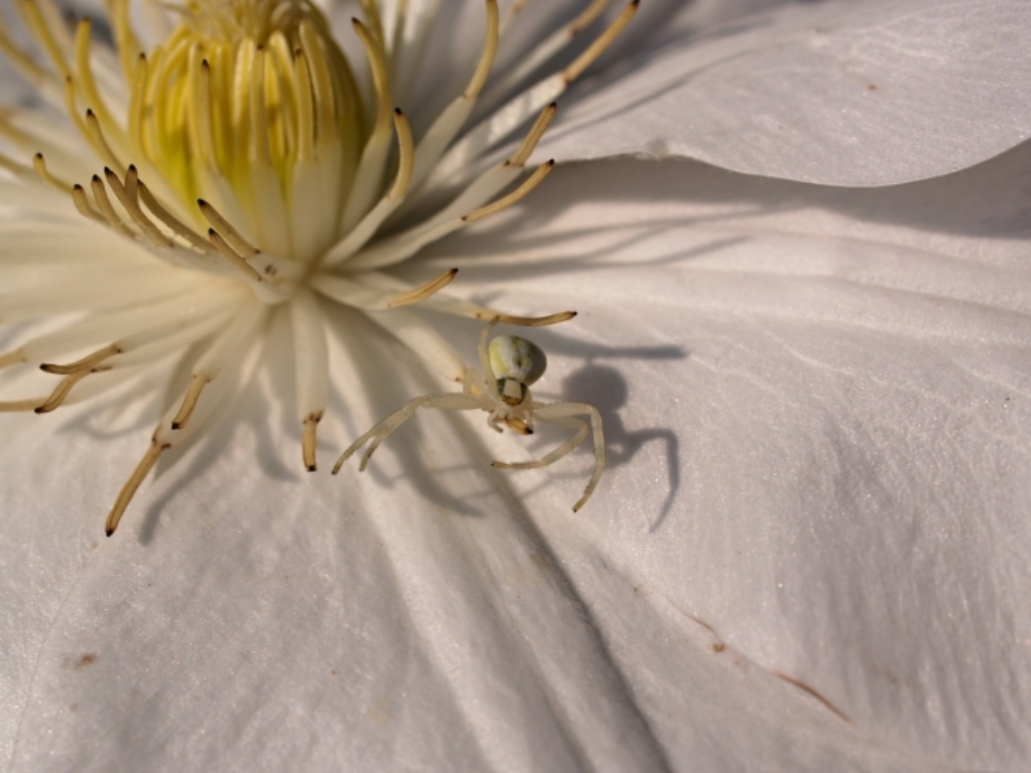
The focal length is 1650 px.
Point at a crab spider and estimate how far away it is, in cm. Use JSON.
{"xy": [502, 405], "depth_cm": 7.8}
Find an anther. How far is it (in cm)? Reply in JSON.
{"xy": [133, 484], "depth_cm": 7.7}
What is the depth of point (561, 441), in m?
0.08
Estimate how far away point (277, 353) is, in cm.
8.7
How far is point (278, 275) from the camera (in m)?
0.09
